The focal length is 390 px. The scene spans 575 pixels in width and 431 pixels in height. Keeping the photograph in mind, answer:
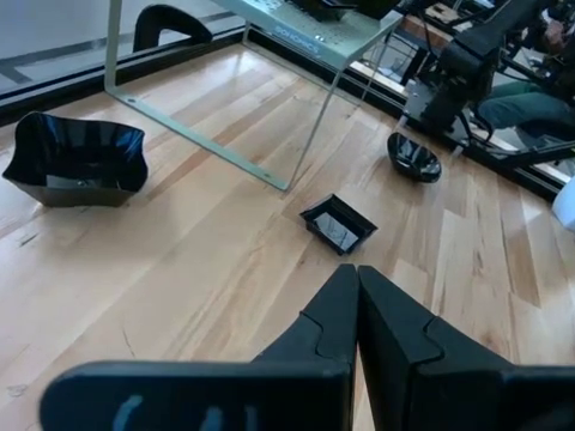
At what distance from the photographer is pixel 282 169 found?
0.445m

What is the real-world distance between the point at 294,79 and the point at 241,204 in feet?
1.120

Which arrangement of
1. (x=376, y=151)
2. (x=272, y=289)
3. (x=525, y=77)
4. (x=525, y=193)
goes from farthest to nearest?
(x=525, y=77)
(x=525, y=193)
(x=376, y=151)
(x=272, y=289)

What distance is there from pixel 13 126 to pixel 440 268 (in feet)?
1.398

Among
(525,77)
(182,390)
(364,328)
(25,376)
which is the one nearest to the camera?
(182,390)

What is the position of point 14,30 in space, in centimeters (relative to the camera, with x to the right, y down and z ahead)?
(-138.8, -94.9, 213.1)

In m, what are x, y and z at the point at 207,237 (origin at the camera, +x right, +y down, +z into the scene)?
(-0.066, 0.019, 0.336)

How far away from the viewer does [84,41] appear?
2.283 m

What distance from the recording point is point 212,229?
34.5 centimetres

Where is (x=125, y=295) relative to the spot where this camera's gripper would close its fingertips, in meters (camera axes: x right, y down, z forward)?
(-0.131, 0.034, 0.167)

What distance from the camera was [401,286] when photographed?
36.7 centimetres

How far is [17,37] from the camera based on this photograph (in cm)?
208.7

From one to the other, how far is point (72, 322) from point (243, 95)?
14.88 inches

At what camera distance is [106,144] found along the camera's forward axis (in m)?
0.351

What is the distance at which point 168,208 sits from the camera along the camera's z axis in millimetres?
347

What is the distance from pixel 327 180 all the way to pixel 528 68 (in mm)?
1559

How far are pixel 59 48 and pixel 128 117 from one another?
2.144 metres

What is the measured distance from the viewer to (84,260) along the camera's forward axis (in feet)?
0.936

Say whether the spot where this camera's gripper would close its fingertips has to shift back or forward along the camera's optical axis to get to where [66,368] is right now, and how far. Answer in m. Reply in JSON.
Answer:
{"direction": "forward", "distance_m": 0.124}

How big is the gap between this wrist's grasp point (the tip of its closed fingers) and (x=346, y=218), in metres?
0.294

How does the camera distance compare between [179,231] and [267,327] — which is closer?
[267,327]

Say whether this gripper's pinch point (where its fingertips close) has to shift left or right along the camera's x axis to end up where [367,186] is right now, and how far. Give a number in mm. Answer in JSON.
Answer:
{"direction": "right", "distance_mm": 79}

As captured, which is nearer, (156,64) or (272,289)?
(272,289)

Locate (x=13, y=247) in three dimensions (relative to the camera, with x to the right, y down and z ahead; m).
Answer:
(-0.182, 0.021, 0.277)

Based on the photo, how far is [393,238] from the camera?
0.418m

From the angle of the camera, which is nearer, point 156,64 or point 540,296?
point 540,296

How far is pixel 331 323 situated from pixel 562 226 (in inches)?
26.69
